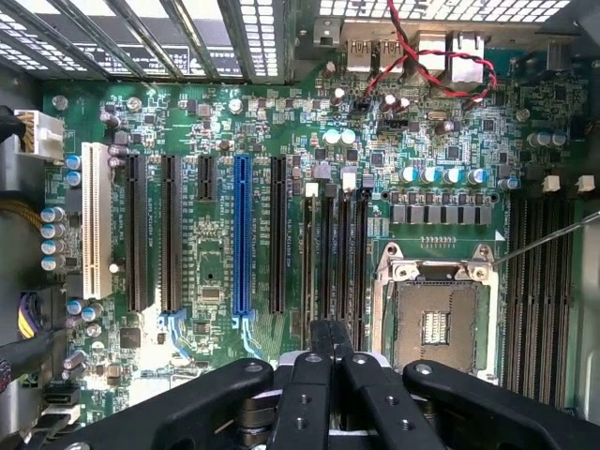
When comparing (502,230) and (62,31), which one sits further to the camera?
(502,230)

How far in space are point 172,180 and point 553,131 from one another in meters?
0.229

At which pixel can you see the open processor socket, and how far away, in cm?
[436,323], 22.3 cm

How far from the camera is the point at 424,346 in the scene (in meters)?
0.224

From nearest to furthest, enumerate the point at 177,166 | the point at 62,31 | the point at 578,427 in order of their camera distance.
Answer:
the point at 578,427, the point at 62,31, the point at 177,166

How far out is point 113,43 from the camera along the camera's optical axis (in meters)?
0.168

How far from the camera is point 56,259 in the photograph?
209 mm

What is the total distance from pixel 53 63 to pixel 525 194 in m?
0.271

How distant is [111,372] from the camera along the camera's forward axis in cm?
22.0

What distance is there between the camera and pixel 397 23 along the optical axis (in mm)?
179

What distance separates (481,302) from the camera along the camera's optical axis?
0.224 m

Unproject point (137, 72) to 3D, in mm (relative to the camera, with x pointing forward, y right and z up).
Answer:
(204, -90, 87)

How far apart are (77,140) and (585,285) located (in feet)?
1.045

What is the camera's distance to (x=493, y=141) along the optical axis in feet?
0.726

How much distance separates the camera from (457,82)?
192 mm

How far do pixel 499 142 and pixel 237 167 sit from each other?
157 mm

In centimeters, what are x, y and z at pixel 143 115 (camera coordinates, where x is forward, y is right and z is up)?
(21.4, -9.0, 6.6)
